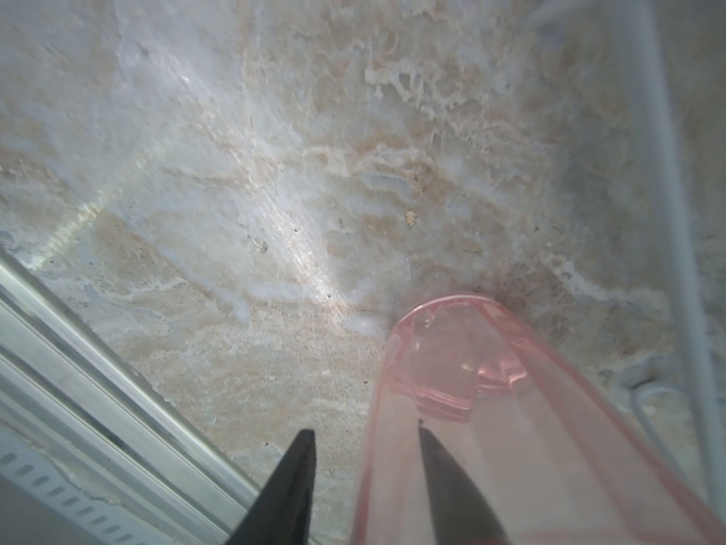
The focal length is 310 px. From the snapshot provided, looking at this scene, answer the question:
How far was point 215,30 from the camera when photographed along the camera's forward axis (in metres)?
0.095

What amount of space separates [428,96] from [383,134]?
0.018 meters

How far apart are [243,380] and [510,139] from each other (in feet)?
0.494

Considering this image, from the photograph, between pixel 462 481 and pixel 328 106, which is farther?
pixel 328 106

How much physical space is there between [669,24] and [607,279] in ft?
0.251

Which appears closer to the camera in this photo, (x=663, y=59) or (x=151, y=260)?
(x=663, y=59)

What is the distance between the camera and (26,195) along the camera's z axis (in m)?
0.120

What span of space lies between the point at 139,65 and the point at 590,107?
145 mm

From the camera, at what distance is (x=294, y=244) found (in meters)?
0.121

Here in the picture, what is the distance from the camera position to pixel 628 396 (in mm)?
141

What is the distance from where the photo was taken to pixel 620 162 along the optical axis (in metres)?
0.102

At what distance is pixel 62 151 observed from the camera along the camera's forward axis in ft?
0.369

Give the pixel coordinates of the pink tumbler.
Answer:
(453, 359)

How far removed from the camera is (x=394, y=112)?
3.95 inches

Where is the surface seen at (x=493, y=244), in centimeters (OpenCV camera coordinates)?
(5.0, -1.0, 11.6)

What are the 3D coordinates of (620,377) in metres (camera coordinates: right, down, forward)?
(0.117, 0.045, 0.137)

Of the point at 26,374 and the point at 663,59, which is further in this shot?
the point at 26,374

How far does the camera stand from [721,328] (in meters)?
0.124
